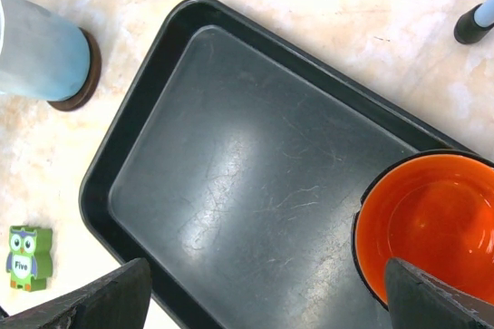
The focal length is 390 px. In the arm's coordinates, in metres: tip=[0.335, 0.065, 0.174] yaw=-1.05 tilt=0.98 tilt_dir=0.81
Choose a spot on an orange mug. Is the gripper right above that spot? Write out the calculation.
Orange mug: pixel (446, 229)
Where the gripper would land: (354, 252)
Error right in the image ~ 0.065 m
Error up in the image ~ 0.017 m
Image right, in the arm's axes = (cos(yaw), sin(yaw)) = (cos(-1.05), sin(-1.05)) = (0.498, -0.867)
Image up, in the arm's axes = (-sin(yaw), cos(yaw)) = (0.867, 0.498)
Move = error right * image right + error up * image up = 0.065 * (0.498, -0.867) + 0.017 * (0.867, 0.498) = (0.047, -0.048) m
Goal = tip + move = (0.335, 0.065) + (0.047, -0.048) = (0.382, 0.017) m
Distance to move = sqrt(0.047**2 + (-0.048)**2) = 0.067 m
Lined up (within 0.02 m)? 0.067 >= 0.02, so no
